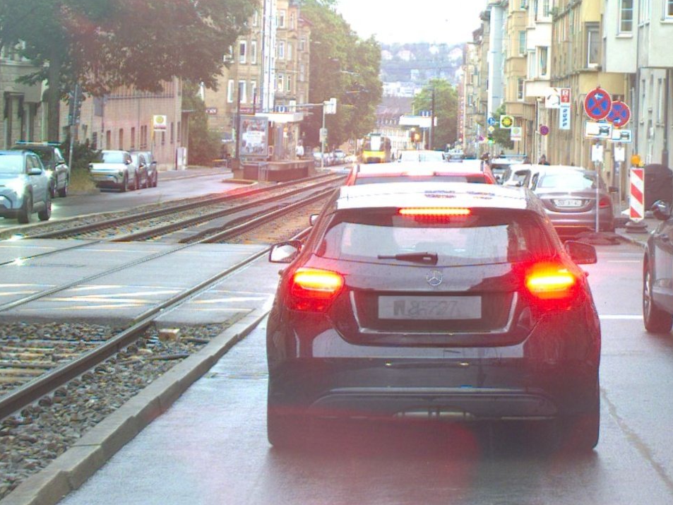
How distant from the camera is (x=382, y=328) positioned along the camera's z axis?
12373 millimetres

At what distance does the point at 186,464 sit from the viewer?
488 inches

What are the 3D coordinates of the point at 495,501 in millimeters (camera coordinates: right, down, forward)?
(809, 1255, 12312)

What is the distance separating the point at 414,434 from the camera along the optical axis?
12379mm

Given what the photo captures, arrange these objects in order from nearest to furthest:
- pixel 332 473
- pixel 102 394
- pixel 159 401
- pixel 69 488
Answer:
pixel 69 488 → pixel 332 473 → pixel 159 401 → pixel 102 394

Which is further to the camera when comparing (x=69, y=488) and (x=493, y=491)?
(x=493, y=491)

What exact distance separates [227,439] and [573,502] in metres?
2.53

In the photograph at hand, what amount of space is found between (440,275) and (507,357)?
541 millimetres

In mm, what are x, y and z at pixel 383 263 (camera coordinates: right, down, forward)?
(243, 54, 12438)

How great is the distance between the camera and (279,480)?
12.0 meters

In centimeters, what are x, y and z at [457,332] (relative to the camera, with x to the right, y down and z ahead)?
(62, 41, 1239)

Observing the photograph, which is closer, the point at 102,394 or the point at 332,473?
the point at 332,473

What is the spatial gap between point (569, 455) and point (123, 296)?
12.7 meters

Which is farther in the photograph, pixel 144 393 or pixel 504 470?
pixel 144 393

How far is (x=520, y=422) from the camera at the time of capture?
1276 cm

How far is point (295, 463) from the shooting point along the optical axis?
40.5 feet

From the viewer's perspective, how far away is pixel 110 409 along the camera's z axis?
47.9 ft

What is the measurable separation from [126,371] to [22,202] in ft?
114

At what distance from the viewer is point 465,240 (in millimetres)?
12423

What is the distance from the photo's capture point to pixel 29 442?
13.6 m

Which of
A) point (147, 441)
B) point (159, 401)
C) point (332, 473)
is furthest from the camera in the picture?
point (159, 401)

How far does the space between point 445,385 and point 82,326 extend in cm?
1004

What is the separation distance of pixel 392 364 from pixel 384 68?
4.90ft
